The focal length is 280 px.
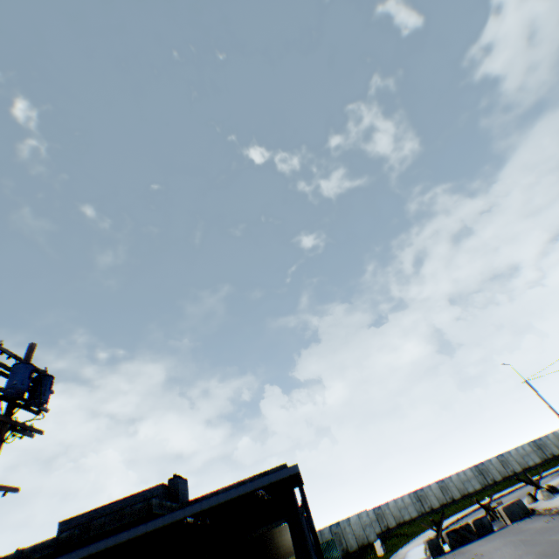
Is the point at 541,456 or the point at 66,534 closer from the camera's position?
the point at 66,534

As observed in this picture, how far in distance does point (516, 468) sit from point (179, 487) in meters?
52.9

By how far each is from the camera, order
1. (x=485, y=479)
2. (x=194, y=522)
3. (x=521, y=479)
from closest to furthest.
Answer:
(x=194, y=522) < (x=521, y=479) < (x=485, y=479)

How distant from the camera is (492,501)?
30.8 metres

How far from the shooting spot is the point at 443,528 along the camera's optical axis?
25906 millimetres

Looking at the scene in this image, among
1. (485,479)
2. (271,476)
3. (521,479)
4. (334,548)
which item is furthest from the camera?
(485,479)

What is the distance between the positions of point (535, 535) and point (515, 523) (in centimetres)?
528

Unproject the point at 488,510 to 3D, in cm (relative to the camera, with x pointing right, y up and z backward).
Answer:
(1518, -1676, -2028)

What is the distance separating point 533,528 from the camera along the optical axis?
14500 millimetres

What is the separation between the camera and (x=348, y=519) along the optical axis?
33.3 m

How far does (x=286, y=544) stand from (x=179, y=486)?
1045 cm

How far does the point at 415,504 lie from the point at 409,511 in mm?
1420

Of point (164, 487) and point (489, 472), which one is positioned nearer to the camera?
point (164, 487)

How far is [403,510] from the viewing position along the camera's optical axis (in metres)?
42.5

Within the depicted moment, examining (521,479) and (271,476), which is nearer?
(271,476)

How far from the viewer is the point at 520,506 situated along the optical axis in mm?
18359

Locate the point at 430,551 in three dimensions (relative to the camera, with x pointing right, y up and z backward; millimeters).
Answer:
(9450, -17066, -17531)

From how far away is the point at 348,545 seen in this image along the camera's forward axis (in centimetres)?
3178

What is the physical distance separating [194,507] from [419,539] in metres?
22.5

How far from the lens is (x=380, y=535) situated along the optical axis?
134 feet

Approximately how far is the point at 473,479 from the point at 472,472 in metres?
0.80

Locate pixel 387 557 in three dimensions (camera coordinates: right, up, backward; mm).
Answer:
(8871, -22877, -22984)

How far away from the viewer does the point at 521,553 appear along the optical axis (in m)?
11.8
